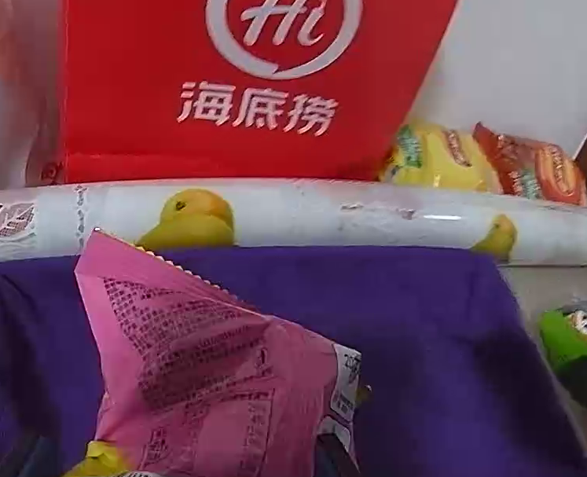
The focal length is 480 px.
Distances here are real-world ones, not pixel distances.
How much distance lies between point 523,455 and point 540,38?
1.441ft

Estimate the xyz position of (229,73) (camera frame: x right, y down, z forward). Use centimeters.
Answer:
(-3.2, -9.3, 25.7)

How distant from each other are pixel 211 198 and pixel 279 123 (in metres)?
0.074

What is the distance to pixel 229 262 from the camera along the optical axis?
262 millimetres

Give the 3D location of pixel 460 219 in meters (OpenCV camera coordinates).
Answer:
(0.123, -0.017, 0.340)

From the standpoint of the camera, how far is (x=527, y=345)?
30.6cm

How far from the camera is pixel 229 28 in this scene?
0.237 meters

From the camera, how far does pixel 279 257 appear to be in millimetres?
277

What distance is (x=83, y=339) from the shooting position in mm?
221

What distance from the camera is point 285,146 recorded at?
1.004 ft

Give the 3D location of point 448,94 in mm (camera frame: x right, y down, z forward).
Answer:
(170, -156, 485)

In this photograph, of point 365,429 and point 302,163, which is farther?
point 302,163

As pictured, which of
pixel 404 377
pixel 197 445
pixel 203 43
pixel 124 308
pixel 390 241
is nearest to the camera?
pixel 197 445

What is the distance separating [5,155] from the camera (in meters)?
0.243

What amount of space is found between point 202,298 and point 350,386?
46mm

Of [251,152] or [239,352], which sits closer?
[239,352]

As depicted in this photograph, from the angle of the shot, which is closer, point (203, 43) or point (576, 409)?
point (203, 43)

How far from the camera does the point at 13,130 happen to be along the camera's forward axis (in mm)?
242

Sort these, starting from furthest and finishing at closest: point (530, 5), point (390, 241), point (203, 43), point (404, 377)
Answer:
point (530, 5) > point (390, 241) > point (404, 377) > point (203, 43)

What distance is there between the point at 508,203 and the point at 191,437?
351mm

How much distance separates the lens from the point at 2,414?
0.156 m

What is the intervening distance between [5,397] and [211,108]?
190 mm

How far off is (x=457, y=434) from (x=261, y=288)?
0.492 feet
